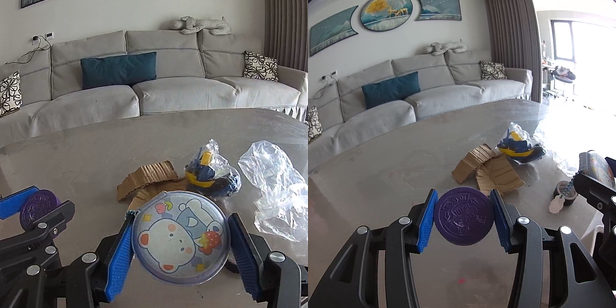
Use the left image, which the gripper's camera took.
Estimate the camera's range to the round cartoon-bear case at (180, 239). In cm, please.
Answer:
10 cm from the camera.
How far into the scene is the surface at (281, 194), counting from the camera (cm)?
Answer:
The camera is 25 cm from the surface at (281, 194).
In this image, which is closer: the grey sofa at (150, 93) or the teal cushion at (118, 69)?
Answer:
Pretty sure it's the grey sofa.
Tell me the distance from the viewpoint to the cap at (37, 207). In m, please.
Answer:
About 0.15 m.
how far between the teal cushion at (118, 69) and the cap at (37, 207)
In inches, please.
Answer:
Looks like 62 in.
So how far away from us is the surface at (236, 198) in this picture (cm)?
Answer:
31 cm from the camera.
